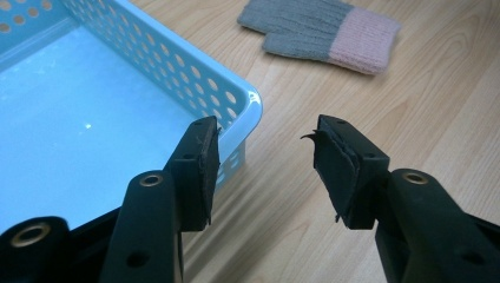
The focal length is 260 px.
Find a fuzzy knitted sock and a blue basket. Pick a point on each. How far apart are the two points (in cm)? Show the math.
Fuzzy knitted sock: pixel (326, 31), depth ≈ 26.1 cm
Blue basket: pixel (110, 84), depth ≈ 24.4 cm
Difference across the image ≈ 22.0 cm
Depth difference = 26.1 − 24.4 = 1.7 cm
Total distance = √(difference across the image² + depth difference²) = √(22.0² + 1.7²) = 22.1 cm
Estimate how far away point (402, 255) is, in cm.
6.6
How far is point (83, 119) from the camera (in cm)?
22.7
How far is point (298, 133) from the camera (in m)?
0.218
